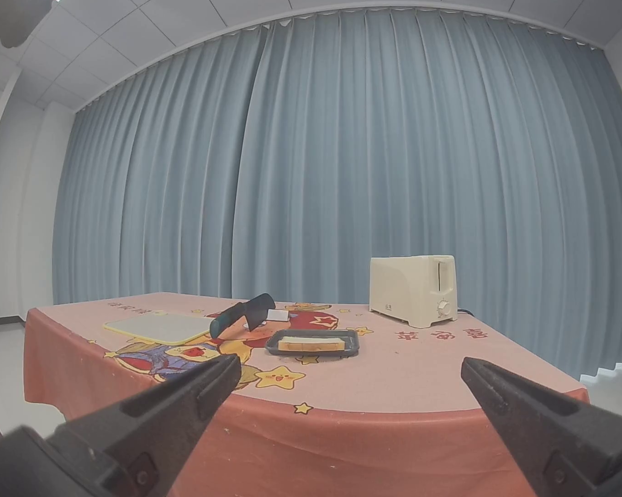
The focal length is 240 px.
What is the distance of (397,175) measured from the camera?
1.221m

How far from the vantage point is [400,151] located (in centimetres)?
122.0

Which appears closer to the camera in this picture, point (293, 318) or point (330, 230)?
point (293, 318)

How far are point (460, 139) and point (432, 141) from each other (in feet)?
0.583

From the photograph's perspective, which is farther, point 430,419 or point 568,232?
point 568,232

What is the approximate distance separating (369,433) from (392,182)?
1.237m

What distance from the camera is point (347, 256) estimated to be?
126.7 centimetres

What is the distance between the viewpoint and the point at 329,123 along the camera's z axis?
4.375 feet

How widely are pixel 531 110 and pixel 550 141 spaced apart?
0.816 ft

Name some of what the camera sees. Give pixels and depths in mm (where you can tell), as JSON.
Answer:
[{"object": "toaster", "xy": [413, 288], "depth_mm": 500}, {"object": "bread", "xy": [311, 343], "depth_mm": 342}, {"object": "plate", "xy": [347, 337]}]

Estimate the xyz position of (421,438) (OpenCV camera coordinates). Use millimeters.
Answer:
(98, 187, 174)

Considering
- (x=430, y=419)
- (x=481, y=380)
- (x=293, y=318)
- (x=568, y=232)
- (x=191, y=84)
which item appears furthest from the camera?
(x=191, y=84)

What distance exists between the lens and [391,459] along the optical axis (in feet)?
0.586

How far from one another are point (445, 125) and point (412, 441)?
1.506 metres

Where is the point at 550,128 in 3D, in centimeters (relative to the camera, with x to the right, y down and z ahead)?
(153.3, -80.3, 94.8)

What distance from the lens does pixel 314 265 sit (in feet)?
4.320

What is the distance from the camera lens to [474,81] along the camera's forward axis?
3.604 ft

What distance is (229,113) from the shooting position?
5.025ft
